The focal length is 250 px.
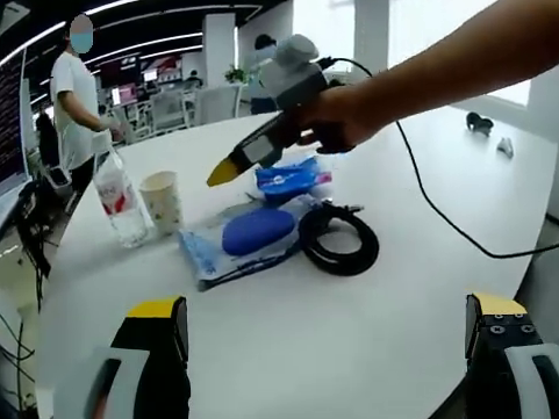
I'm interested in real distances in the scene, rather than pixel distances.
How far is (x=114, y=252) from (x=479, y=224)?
598 millimetres

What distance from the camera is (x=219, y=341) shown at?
0.691ft

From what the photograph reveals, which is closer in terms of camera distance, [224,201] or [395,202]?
[395,202]

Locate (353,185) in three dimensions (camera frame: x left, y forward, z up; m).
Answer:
(-0.142, 0.454, 0.046)

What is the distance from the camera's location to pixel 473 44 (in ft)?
0.41

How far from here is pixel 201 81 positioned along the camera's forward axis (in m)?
5.18

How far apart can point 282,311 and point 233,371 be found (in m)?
0.08

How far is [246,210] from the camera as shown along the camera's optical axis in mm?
382

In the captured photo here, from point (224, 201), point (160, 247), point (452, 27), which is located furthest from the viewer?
point (452, 27)

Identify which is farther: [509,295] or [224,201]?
[224,201]

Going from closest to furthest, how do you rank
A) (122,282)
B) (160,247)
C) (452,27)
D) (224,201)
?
(122,282)
(160,247)
(224,201)
(452,27)

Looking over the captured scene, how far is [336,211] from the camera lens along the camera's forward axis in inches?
13.57

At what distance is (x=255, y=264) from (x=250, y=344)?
105mm

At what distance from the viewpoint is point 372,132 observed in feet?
0.81

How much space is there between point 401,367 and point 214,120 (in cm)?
201.0

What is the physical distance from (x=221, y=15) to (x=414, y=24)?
177.95 inches

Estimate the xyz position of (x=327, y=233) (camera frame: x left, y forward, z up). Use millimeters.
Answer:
(-66, 337, -34)

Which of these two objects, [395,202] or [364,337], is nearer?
[364,337]

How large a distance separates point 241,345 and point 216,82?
593.2cm

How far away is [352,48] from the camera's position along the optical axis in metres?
2.88

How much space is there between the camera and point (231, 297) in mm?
258

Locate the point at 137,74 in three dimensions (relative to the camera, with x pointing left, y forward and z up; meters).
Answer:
(1.941, 2.470, 1.678)

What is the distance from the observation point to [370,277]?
261 millimetres
